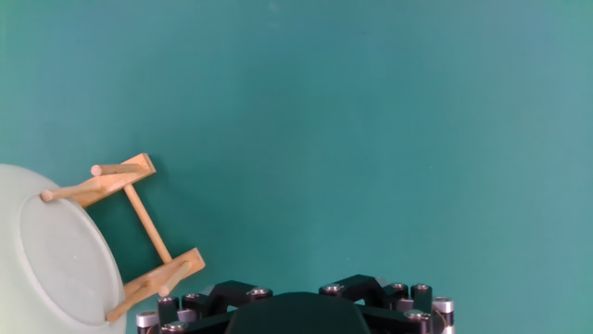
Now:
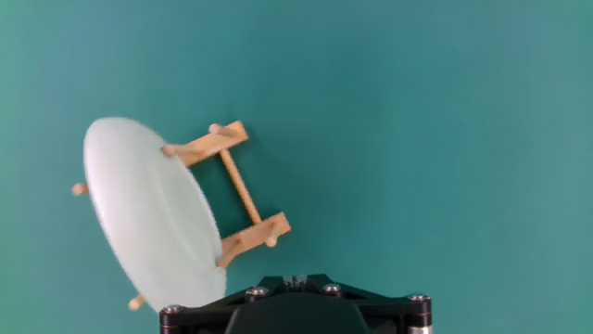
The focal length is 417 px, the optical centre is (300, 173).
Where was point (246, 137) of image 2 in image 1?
[152, 171]
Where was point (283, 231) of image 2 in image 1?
[196, 269]
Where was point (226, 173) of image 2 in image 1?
[132, 209]
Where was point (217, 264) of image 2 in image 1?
[106, 319]
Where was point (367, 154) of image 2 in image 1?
[283, 183]
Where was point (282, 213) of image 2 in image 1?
[195, 250]
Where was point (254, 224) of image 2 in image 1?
[163, 263]
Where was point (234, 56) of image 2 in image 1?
[136, 83]
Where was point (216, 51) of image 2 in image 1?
[115, 79]
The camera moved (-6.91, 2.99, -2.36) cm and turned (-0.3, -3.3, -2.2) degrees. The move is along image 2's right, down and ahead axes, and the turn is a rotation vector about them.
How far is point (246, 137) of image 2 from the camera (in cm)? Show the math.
Same point in image 1: (152, 171)
Lens distortion: small
Corrected for the turn = (152, 171) rotated by (0.3, 3.3, 2.2) degrees = (179, 164)
Shift in x = 179 - 246 = -67 px
Pixels from centre = 179 - 300 = -121 px
Depth = (focal length * move right - pixels from centre * move ahead) / shift = (417 * (-6.91) - (-121) * (-2.36)) / (-67) = (-2881.47 - 285.56) / (-67) = -3167.03 / (-67) = 47.3 cm
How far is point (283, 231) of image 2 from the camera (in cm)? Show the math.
Same point in image 1: (196, 269)
Lens distortion: small
Corrected for the turn = (196, 269) rotated by (0.3, 3.3, 2.2) degrees = (218, 262)
Shift in x = 218 - 283 = -65 px
Pixels from centre = 218 - 300 = -82 px
Depth = (focal length * move right - pixels from centre * move ahead) / shift = (417 * (-6.91) - (-82) * (-2.36)) / (-65) = (-2881.47 - 193.52) / (-65) = -3074.99 / (-65) = 47.3 cm
